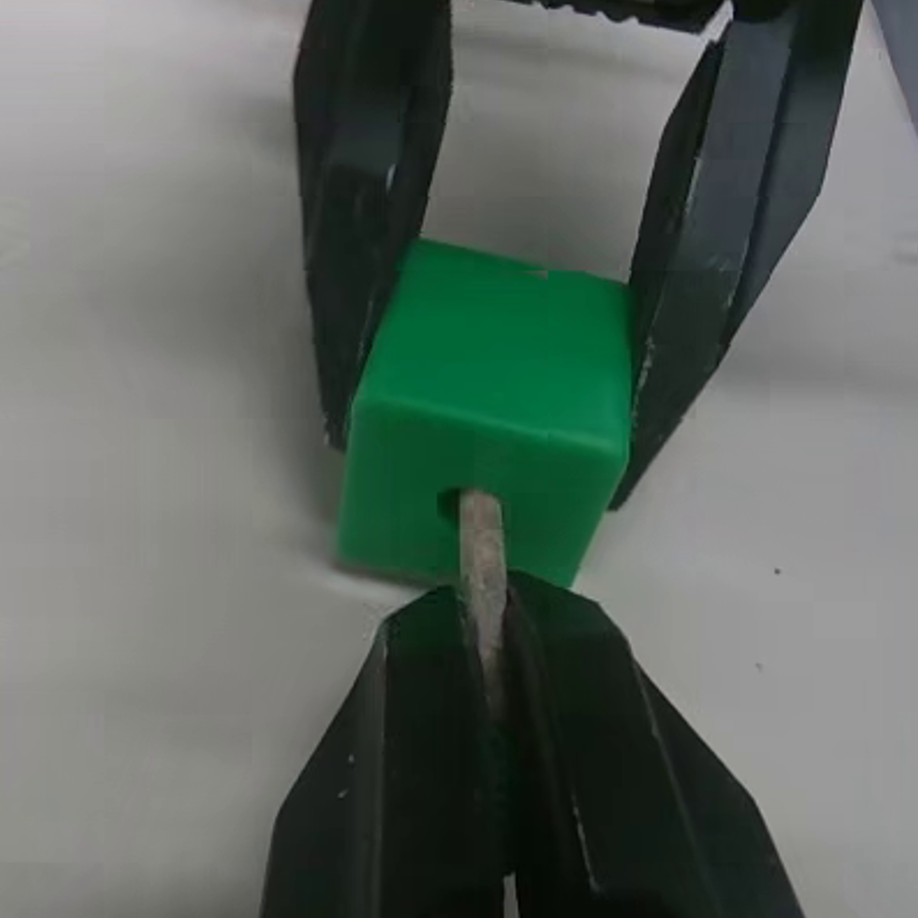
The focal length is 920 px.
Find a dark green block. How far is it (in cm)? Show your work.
Position in the image: (495, 389)
Edge pixels: (354, 396), (627, 447)
Size in pixels = √((627 - 354)² + (447 - 396)²) = 278 px
Actual size ≈ 3.0 cm
Distance from the camera = focal length · actual size / size in pixels = 920 · 3.0 / 278 = 9.9 cm
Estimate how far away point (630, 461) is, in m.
0.106
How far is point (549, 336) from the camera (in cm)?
10.8
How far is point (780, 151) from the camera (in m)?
0.096
